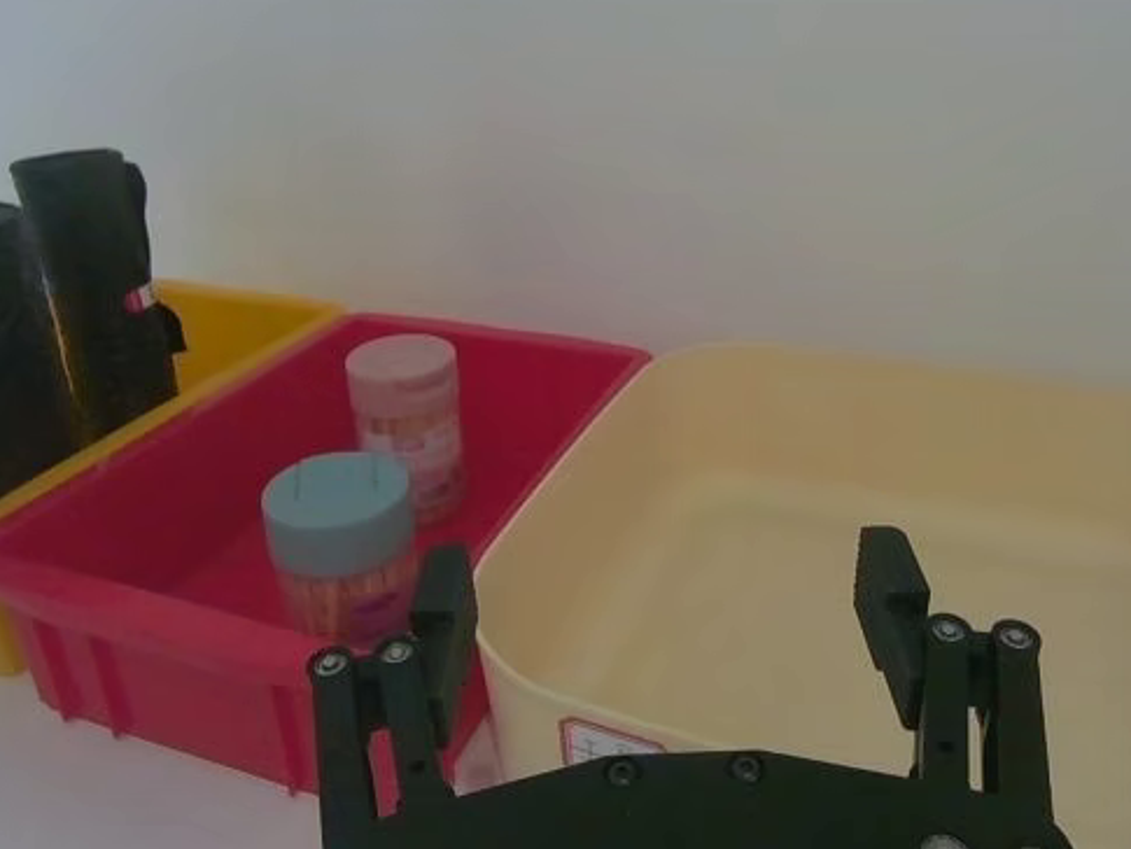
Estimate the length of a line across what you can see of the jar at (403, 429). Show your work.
Actual size: about 4.5 cm
Opposite edges: (357, 434), (459, 424)
Size in pixels = sqrt((459 - 357)^2 + (434 - 424)^2) = 102 px
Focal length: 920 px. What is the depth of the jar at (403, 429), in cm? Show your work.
Distance = focal length * actual size / size in pixels = 920 * 4.5 / 102 = 40.6 cm
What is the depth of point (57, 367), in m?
0.394
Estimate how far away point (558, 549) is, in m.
0.344
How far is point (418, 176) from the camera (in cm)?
53.3
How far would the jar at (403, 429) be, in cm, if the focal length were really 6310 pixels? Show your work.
Distance = focal length * actual size / size in pixels = 6310 * 4.5 / 102 = 278.4 cm
